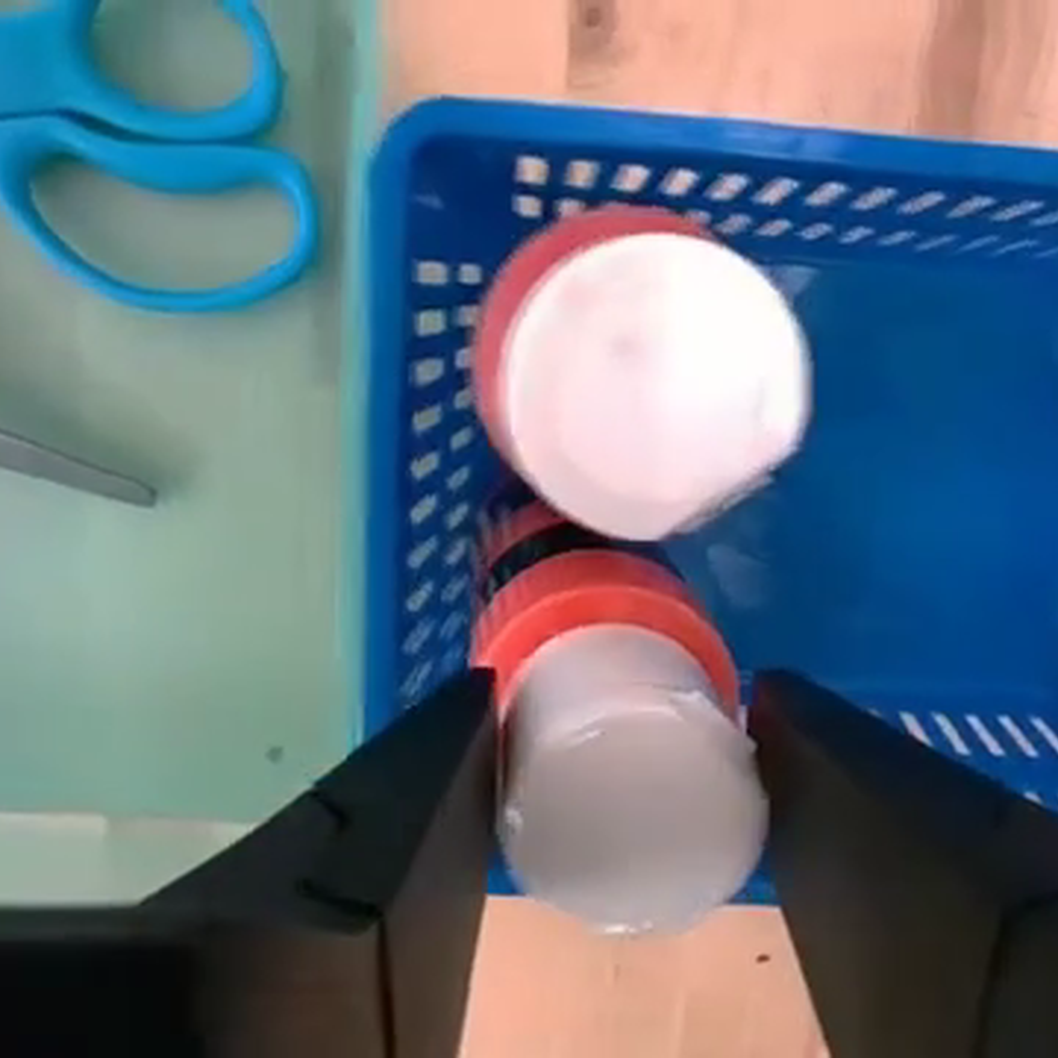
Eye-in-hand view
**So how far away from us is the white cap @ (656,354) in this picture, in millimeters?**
81

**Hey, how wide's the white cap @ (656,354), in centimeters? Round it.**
3

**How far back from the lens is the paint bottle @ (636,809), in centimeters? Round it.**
9

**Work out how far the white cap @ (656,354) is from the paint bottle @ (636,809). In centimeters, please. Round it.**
4

